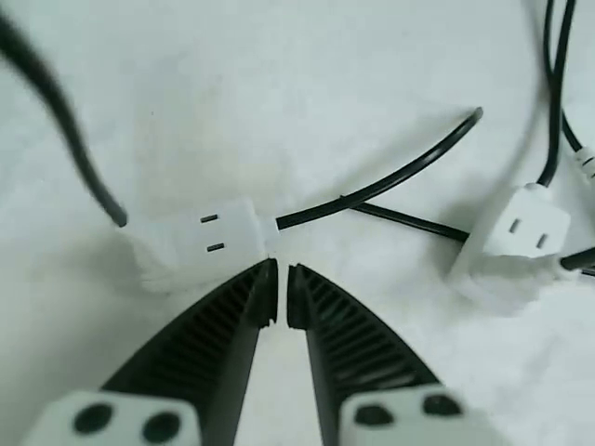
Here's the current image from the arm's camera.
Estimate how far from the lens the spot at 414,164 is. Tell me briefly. Somewhere near 18.7 cm.
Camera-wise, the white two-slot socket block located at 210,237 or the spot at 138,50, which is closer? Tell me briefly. The closer one is the white two-slot socket block located at 210,237.
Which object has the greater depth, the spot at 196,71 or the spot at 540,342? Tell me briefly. The more distant is the spot at 196,71.
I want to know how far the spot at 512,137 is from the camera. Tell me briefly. It's roughly 21.2 cm from the lens.
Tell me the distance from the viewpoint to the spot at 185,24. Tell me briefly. 22.8 cm.
